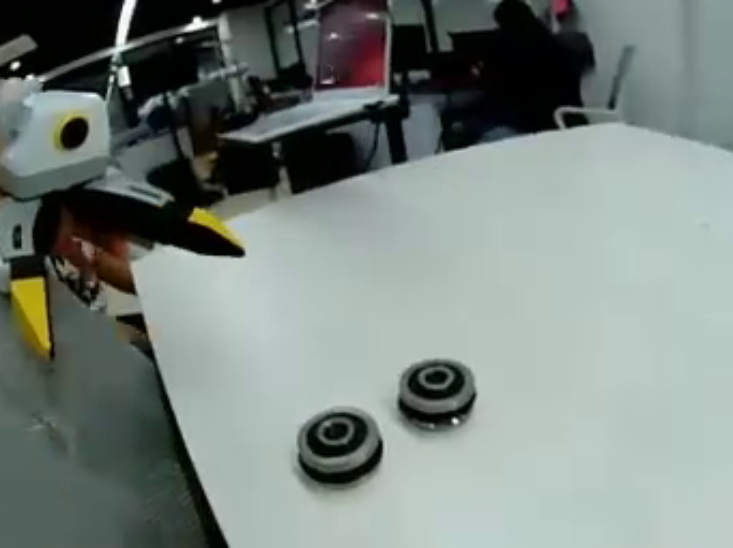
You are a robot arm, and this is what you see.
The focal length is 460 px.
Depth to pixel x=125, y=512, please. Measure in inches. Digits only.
7.1
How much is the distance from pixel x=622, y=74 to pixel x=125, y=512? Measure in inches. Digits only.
84.3
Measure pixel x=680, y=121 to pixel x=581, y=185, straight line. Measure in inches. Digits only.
57.3
